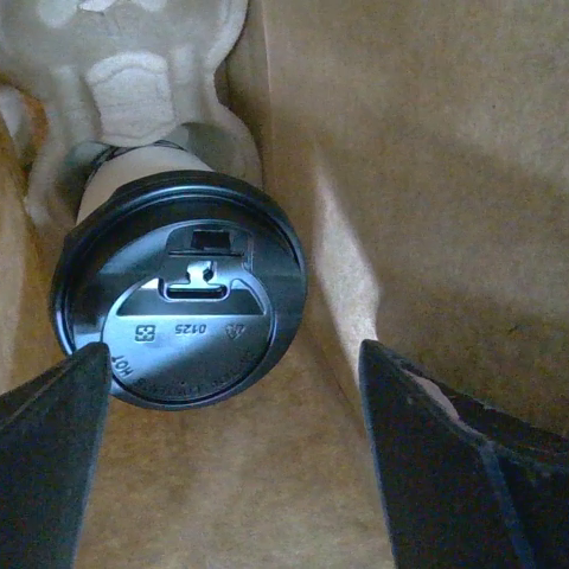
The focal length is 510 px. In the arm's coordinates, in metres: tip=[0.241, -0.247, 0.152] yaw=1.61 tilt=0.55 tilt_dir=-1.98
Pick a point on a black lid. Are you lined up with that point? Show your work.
Black lid: at (180, 279)
Where the gripper would land: (247, 330)
Gap right in the image ≈ -0.019 m
Gap up in the image ≈ 0.017 m
Image right, in the arm's axes = (cos(yaw), sin(yaw)) = (cos(1.61), sin(1.61)) = (-0.039, 0.999)
Image up, in the arm's axes = (-sin(yaw), cos(yaw)) = (-0.999, -0.039)
Move = gap right × image right + gap up × image up = -0.019 × (-0.039, 0.999) + 0.017 × (-0.999, -0.039) = (-0.016, -0.020) m
New position = tip + move = (0.241, -0.247) + (-0.016, -0.020) = (0.225, -0.267) m
Distance to move = √((-0.016)² + (-0.020)²) = 0.026 m
Lined up (within 0.02 m)? 0.026 ≥ 0.02, so no
